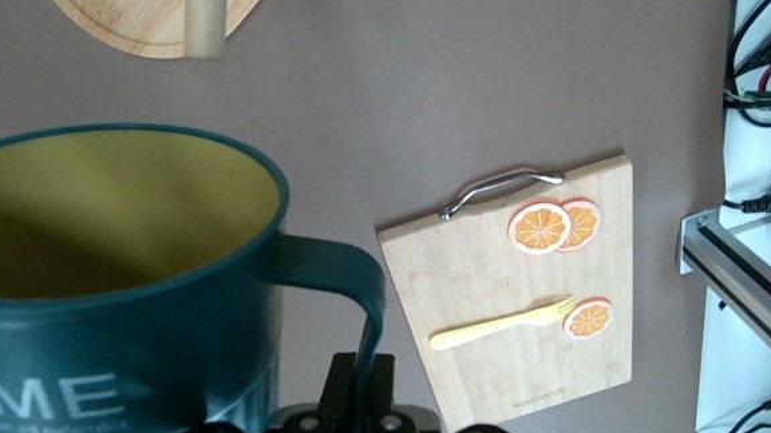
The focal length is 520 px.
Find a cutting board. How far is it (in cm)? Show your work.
Position in the image: (458, 269)
Endpoints: (412, 335), (631, 266)
Apparent span = √((631 - 412)² + (335 - 266)²) = 230 px
Real span ≈ 23.8 cm
Depth = focal length × real span / apparent span = 520 × 23.8 / 230 = 53.8 cm
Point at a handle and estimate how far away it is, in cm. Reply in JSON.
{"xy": [553, 178], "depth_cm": 46.3}
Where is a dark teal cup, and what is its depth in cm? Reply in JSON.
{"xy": [130, 255], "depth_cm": 16.6}
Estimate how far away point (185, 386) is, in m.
0.105
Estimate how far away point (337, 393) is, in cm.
13.7
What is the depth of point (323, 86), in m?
0.395
